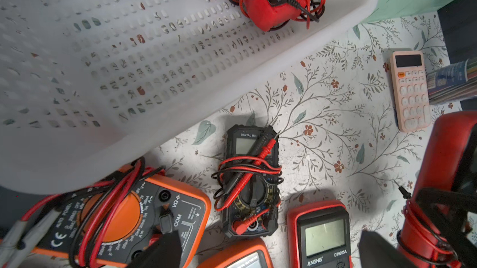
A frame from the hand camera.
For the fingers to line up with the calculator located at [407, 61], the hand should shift 0.259 m to the right.
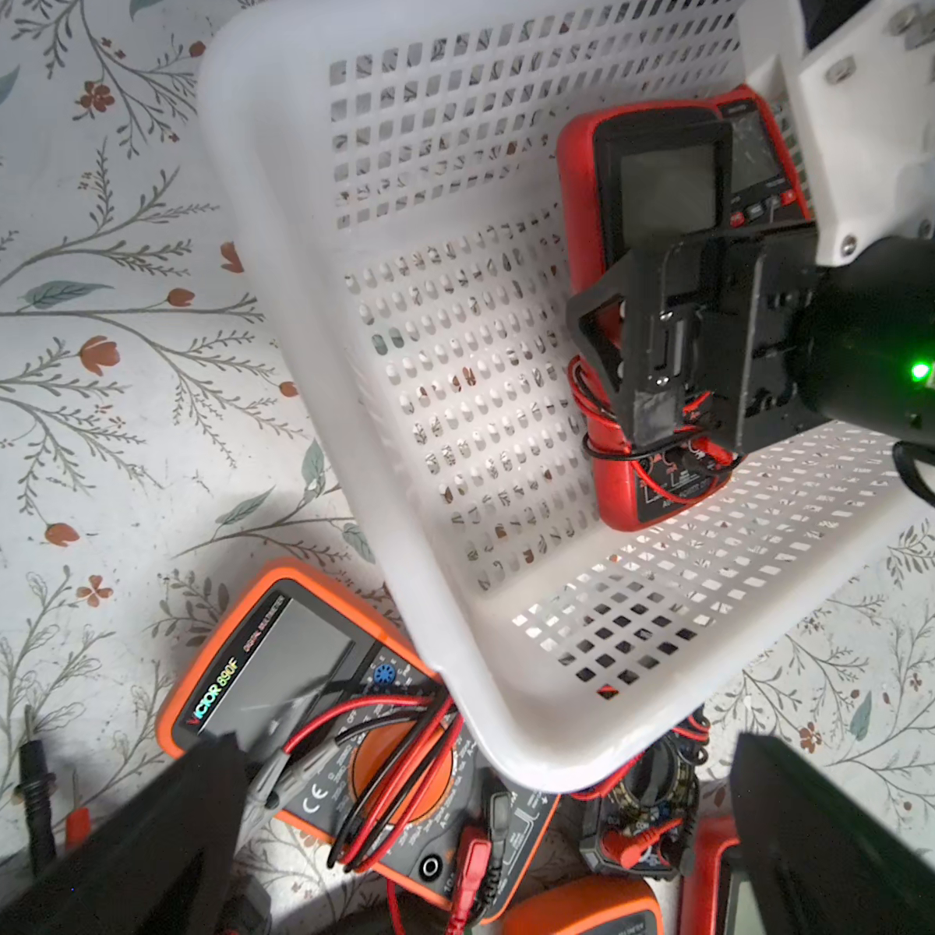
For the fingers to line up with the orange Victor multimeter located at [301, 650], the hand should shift 0.072 m to the left.
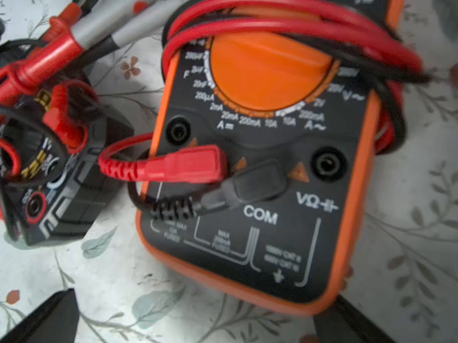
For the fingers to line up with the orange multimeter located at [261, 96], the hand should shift 0.021 m to the right.
